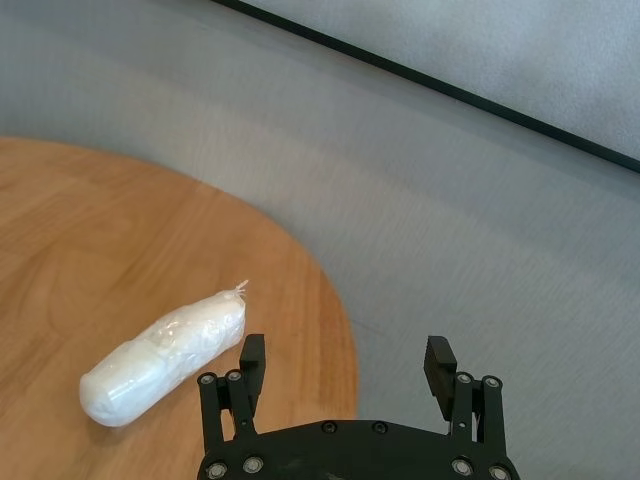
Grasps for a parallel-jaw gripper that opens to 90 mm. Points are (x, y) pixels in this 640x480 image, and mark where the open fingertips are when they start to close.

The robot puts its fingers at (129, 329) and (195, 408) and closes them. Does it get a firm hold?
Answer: Yes

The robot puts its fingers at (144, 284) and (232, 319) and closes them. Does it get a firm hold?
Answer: No

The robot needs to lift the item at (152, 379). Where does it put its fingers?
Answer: [[133, 335], [209, 387]]

